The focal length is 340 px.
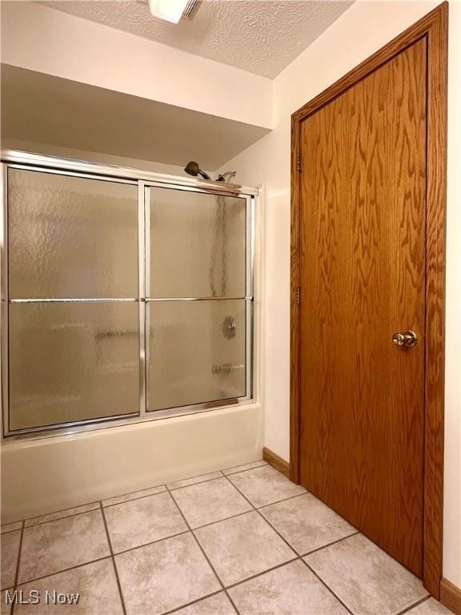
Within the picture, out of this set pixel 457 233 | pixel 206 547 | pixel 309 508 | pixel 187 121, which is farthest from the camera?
pixel 187 121

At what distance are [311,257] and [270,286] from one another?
0.43 m

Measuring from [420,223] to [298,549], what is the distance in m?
1.43

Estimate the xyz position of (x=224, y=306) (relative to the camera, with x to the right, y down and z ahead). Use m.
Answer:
(-0.04, -0.01, 2.21)

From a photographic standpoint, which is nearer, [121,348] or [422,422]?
[422,422]

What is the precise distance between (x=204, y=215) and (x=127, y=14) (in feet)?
3.36

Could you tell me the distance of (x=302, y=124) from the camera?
1.89m

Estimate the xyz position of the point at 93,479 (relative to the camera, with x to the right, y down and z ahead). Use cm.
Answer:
(-73, 91, 178)

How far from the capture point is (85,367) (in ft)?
5.98

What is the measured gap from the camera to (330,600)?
3.95 ft

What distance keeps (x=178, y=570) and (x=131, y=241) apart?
5.13 ft

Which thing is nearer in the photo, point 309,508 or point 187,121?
point 309,508

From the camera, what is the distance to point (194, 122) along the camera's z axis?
2.07 meters

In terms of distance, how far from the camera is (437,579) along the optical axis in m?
1.21

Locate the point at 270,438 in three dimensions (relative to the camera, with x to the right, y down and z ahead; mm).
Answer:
(259, 856, 2205)

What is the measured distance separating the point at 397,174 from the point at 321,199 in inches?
17.2

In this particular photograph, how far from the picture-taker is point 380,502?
57.4 inches

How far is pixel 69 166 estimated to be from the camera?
1723 mm

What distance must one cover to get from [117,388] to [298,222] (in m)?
1.39

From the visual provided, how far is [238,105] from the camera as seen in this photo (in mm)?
2049

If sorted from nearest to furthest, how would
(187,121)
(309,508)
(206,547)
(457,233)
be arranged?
(457,233), (206,547), (309,508), (187,121)

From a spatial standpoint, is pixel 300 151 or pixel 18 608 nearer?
pixel 18 608

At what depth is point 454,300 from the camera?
45.9 inches
